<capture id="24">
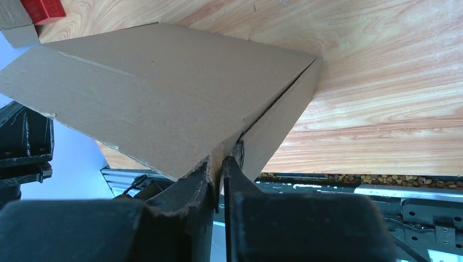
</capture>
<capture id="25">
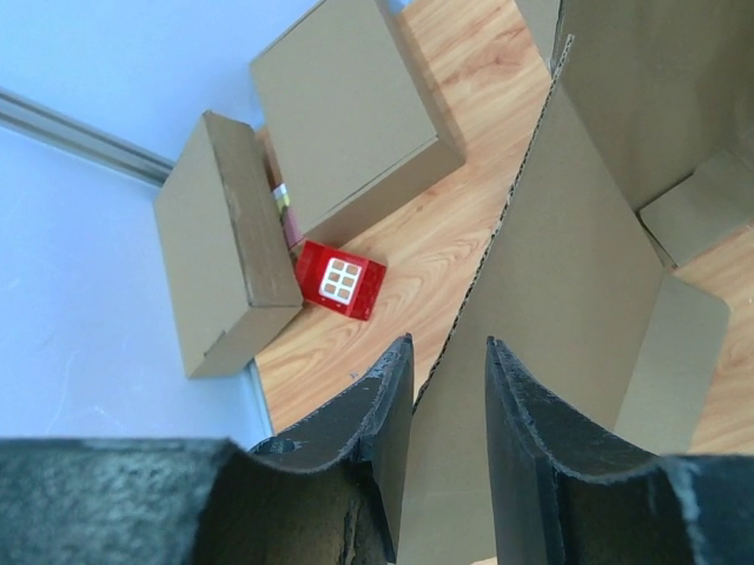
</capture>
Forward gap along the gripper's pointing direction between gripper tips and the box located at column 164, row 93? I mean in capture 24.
1.9 in or so.

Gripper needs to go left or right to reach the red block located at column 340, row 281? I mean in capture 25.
Left, no doubt.

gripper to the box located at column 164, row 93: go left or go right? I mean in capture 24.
Should be left.

